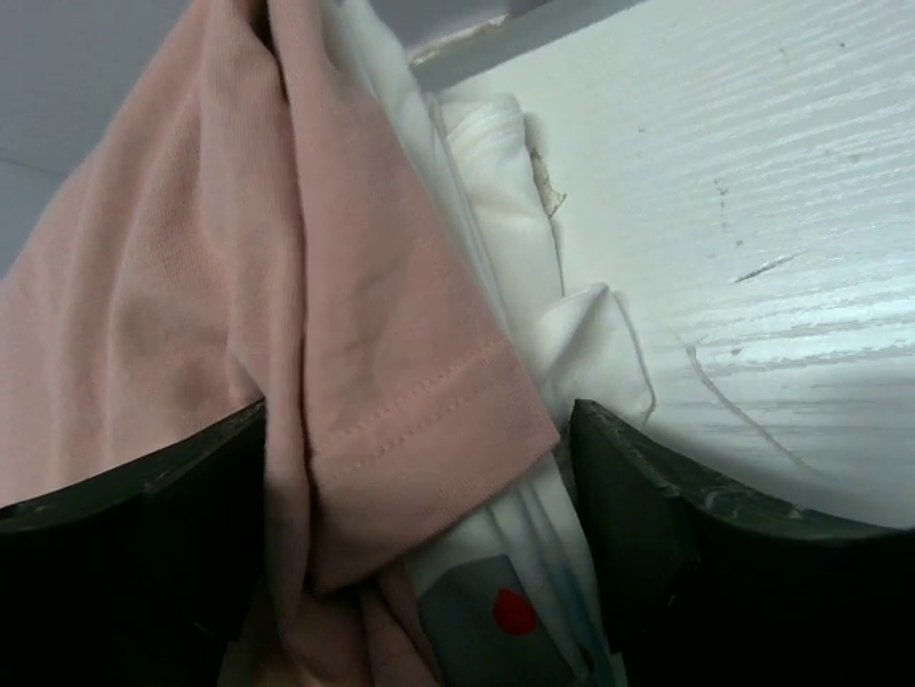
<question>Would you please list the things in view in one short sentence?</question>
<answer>In view are a pink piece of fabric, white fabric with a dark grey and red print, two black gripper fingers, and a scuffed white surface.</answer>
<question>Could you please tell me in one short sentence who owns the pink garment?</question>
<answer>I'm sorry, but I can't tell from the photo who owns it.</answer>
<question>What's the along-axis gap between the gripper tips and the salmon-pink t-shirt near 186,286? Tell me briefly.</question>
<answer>The approach depth from the fingertips to the salmon-pink t-shirt near 186,286 is about 0.9 inches.</answer>
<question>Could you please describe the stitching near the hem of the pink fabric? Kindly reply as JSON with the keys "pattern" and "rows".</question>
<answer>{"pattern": "parallel lines of stitching", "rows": 2}</answer>
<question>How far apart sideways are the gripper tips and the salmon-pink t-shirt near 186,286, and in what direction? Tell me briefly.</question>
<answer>Measured left/right from the fingertips, the salmon-pink t-shirt near 186,286 sits 2.5 inches to the left.</answer>
